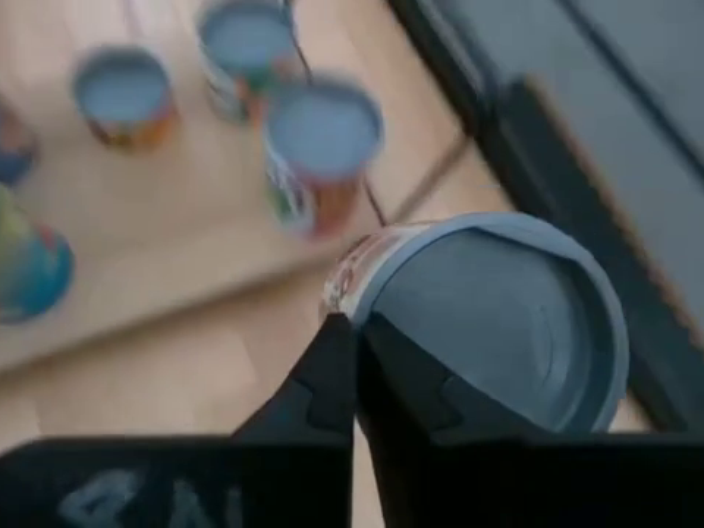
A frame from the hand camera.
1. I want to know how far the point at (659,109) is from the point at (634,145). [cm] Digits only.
18.5
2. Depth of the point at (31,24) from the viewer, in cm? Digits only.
39.1
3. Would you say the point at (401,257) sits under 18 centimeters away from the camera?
Yes
